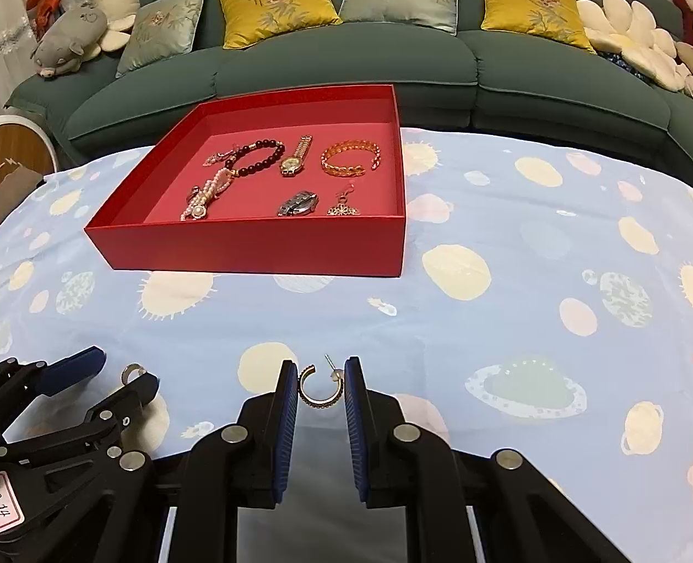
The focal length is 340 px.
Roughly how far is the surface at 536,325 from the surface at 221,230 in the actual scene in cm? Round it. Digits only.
20

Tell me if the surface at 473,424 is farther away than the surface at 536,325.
no

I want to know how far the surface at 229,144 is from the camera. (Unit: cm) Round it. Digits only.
36

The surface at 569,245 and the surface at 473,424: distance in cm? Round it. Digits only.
16

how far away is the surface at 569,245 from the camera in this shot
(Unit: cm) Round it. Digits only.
22

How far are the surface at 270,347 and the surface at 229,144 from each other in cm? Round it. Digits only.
28

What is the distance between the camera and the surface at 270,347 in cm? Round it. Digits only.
19

